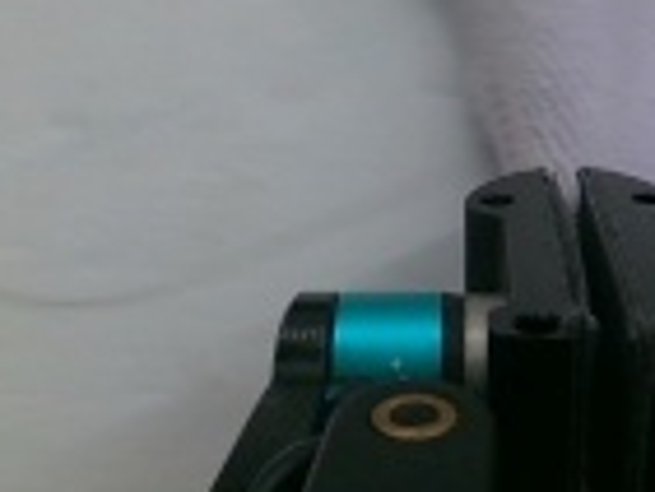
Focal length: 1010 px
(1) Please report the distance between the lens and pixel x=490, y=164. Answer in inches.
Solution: Roughly 4.6 in from the viewpoint.
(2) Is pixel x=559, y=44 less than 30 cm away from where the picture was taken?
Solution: yes
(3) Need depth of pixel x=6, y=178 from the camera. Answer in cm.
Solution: Close to 12.8 cm.
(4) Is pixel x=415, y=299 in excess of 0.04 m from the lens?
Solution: yes
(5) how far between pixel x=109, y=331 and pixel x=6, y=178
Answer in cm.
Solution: It comes to 2.5 cm.
